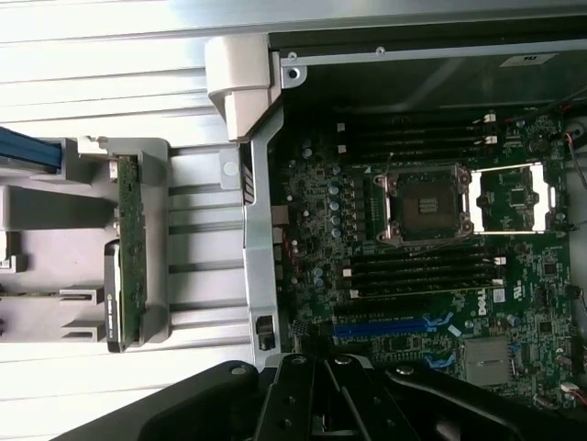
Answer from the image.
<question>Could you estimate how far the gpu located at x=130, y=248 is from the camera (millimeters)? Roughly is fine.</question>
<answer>About 304 mm.</answer>
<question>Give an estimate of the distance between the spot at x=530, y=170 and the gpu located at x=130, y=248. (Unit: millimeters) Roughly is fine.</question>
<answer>About 351 mm.</answer>
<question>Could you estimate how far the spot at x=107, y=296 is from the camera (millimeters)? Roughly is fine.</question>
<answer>About 289 mm.</answer>
